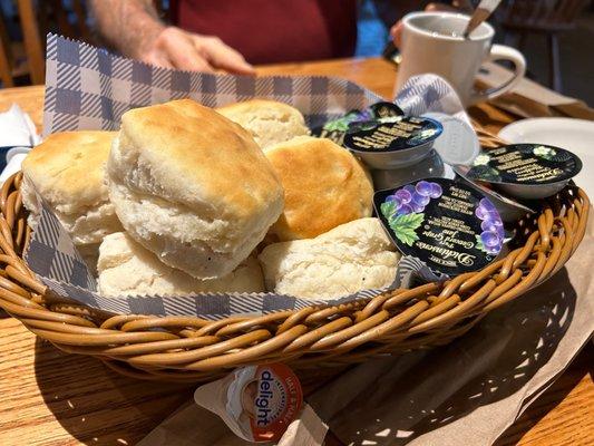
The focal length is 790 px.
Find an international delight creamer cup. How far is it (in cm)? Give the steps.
Location: (254, 400)
Opposite edges: (195, 400), (302, 400)
Size in the image = 302 − 195 = 107 px
True size ≈ 4.3 cm
Depth = focal length × true size ÷ size in the image = 790 × 4.3 ÷ 107 = 31.7 cm
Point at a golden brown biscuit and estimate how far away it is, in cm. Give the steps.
Location: (192, 186)
Opposite edges: (125, 113), (250, 251)
Size in the image = √((250 − 125)² + (251 − 113)²) = 186 px
True size ≈ 7.7 cm
Depth = focal length × true size ÷ size in the image = 790 × 7.7 ÷ 186 = 32.7 cm
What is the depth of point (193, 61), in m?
0.526
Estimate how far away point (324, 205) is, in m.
0.370
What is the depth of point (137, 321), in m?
0.303
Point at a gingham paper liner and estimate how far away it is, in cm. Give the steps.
Location: (143, 85)
Opposite edges: (39, 199), (460, 108)
Size in the image = √((460 − 39)² + (199 − 108)²) = 431 px
True size ≈ 23.0 cm
Depth = focal length × true size ÷ size in the image = 790 × 23.0 ÷ 431 = 42.2 cm
